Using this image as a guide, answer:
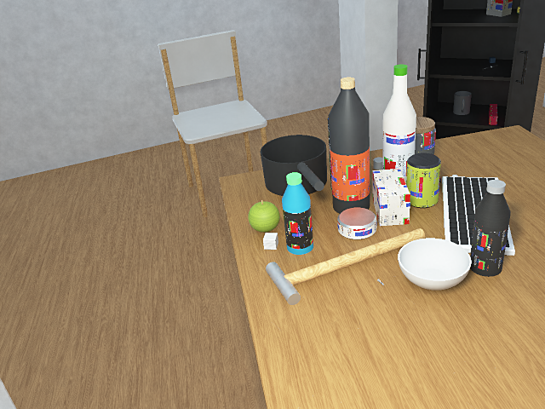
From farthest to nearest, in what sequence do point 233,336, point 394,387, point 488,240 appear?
point 233,336 > point 488,240 > point 394,387

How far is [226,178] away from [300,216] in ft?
1.429

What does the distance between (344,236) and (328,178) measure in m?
0.280

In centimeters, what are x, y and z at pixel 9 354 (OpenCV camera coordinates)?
(-104.9, 60.0, 211.8)

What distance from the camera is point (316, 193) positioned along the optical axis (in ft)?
4.393

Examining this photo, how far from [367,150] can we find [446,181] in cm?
25.8

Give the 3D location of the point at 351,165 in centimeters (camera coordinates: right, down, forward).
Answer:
(17.4, -8.5, 116.9)

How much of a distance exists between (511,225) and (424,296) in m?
0.311

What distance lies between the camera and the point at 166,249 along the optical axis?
8.682 feet

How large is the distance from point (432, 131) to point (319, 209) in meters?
0.342

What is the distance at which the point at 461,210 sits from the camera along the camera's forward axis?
1179 mm

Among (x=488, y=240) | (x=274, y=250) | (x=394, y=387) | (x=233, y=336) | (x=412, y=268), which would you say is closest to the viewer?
(x=394, y=387)

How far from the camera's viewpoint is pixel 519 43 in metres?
2.353

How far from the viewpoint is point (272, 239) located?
1140 millimetres

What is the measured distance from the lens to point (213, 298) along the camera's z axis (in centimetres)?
228.7

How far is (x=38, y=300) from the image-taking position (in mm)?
2399

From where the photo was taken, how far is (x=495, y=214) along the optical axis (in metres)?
0.940

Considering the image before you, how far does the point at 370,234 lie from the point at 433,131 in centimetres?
34.9

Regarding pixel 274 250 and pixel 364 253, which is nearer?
pixel 364 253

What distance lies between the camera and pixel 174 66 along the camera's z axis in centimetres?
283.8

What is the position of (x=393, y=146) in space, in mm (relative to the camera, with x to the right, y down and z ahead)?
(286, -135, 1250)

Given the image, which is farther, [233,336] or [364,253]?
[233,336]

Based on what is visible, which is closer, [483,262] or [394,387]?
[394,387]
